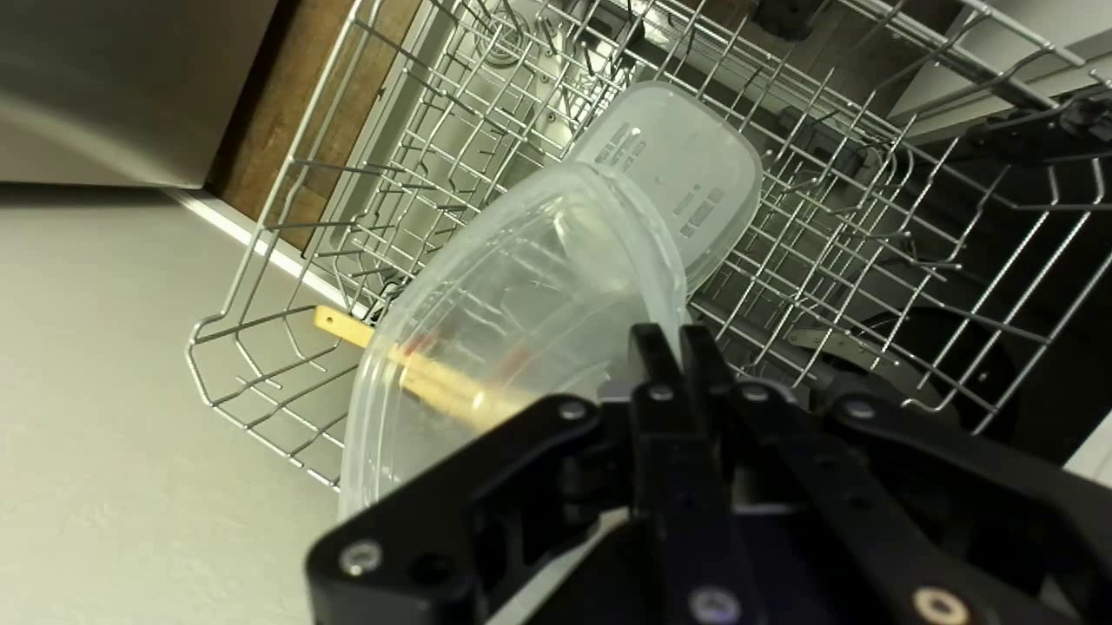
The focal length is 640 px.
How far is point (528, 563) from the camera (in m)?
0.12
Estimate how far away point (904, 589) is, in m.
0.07
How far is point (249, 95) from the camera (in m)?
1.17
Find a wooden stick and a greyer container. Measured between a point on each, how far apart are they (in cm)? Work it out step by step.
Wooden stick: pixel (344, 325), depth ≈ 66.9 cm
Greyer container: pixel (686, 157), depth ≈ 49.9 cm
Gap in the image plane ≈ 35.2 cm
Depth gap = 66.9 - 49.9 = 17.0 cm
Total distance = √(gap in the image plane² + depth gap²) = √(35.2² + 17.0²) = 39.1 cm
